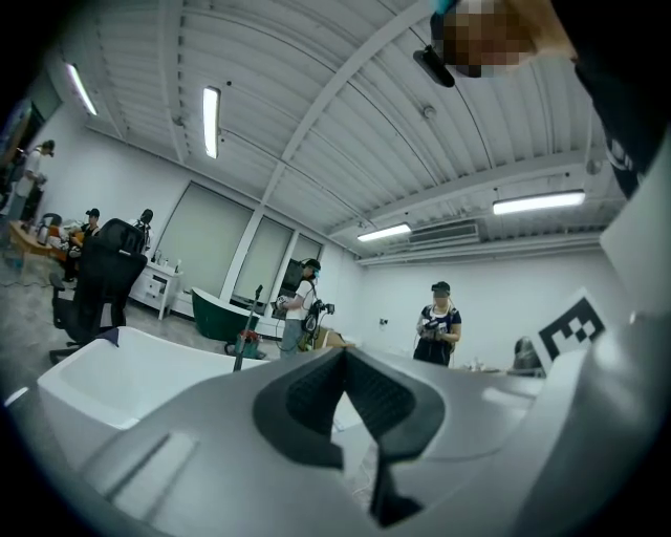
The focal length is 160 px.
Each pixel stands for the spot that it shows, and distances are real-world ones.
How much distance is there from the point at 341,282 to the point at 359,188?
2.499 meters

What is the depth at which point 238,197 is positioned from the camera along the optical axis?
9.249 ft

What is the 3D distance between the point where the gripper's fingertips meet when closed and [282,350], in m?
1.737

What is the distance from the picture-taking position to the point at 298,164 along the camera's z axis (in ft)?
6.719

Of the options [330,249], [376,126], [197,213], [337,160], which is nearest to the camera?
[376,126]

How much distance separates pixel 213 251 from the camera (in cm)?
266.1

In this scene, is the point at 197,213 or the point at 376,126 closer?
the point at 376,126

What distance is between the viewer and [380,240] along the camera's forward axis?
3.654m

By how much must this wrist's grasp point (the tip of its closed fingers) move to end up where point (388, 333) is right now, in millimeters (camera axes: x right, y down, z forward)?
(1120, 1417, 3201)

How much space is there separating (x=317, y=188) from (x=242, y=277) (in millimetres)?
2291

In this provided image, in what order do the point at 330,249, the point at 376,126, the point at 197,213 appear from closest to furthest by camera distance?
1. the point at 376,126
2. the point at 197,213
3. the point at 330,249

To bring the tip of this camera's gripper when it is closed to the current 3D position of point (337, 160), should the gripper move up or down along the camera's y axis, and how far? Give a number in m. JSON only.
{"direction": "up", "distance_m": 1.480}

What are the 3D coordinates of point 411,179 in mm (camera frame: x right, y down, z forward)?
(977, -1174, 1840)

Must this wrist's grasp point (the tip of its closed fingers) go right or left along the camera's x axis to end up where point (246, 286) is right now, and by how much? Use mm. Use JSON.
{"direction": "left", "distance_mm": 1906}

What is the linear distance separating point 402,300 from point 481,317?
1639 millimetres

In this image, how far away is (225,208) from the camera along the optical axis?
2.777m

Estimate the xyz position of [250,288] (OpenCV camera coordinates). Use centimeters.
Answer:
(-184.4, 44.6, 304.2)

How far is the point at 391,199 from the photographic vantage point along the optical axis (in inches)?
91.44

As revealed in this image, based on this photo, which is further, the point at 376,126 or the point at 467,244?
the point at 467,244

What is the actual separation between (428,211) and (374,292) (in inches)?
95.12

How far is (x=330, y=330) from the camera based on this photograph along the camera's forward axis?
2.588 meters

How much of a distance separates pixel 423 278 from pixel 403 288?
1.681 ft

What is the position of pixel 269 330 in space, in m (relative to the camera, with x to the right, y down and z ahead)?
(-1.445, 1.343, 3.065)

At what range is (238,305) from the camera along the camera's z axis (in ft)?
9.494

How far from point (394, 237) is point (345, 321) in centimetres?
251.4

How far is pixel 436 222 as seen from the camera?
225.4 centimetres

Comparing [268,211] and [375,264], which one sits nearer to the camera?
[268,211]
